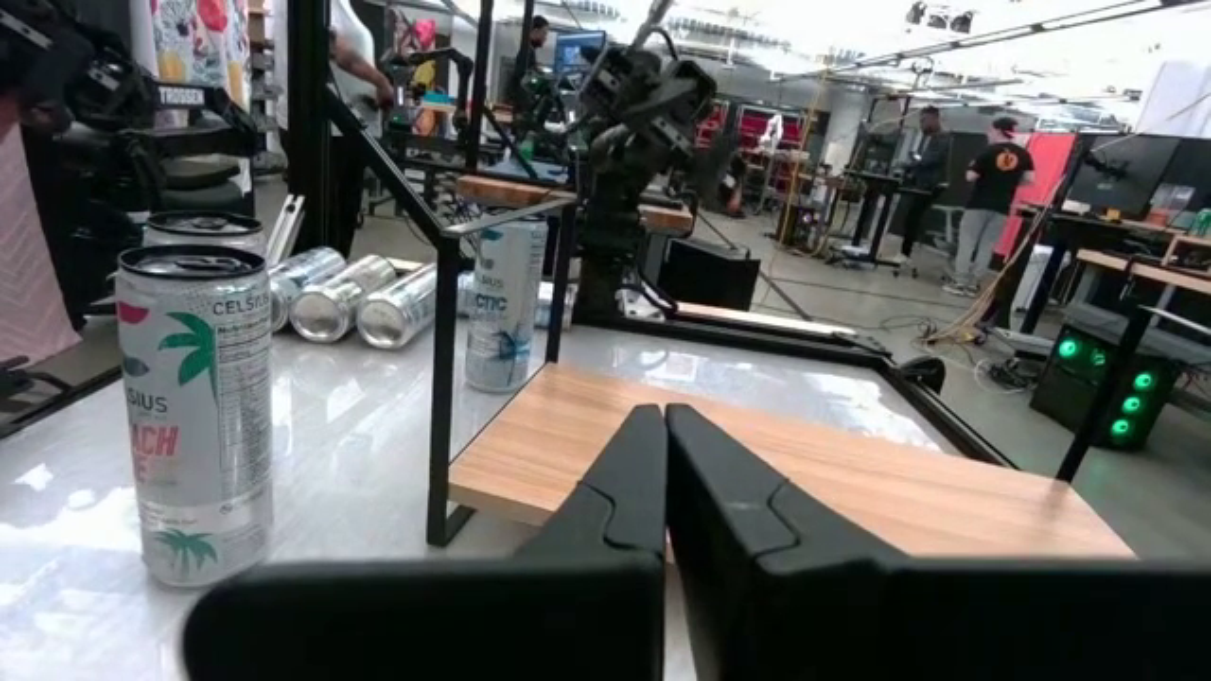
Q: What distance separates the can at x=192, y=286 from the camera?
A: approximately 9.7 in
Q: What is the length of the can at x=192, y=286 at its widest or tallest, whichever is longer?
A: approximately 6.4 in
